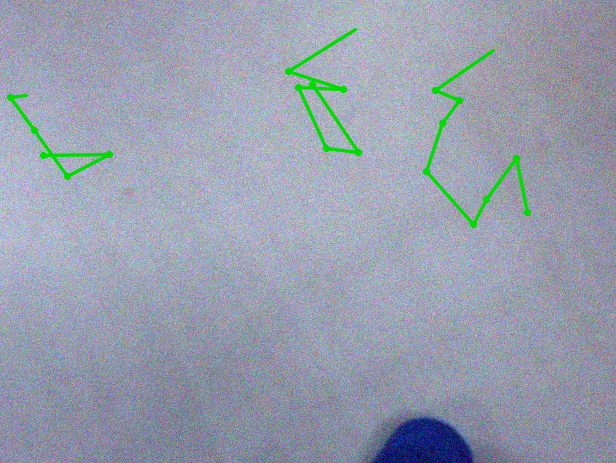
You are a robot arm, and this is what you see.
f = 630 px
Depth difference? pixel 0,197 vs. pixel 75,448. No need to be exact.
22mm
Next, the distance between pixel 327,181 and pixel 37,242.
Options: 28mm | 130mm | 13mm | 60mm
60mm
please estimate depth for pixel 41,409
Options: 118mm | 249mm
118mm
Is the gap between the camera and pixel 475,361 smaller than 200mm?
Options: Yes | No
Yes
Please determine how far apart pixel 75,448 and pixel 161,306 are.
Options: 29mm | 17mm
29mm
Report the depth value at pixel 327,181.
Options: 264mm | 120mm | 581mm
120mm
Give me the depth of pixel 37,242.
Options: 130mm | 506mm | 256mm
130mm
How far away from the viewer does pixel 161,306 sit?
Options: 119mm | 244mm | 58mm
119mm
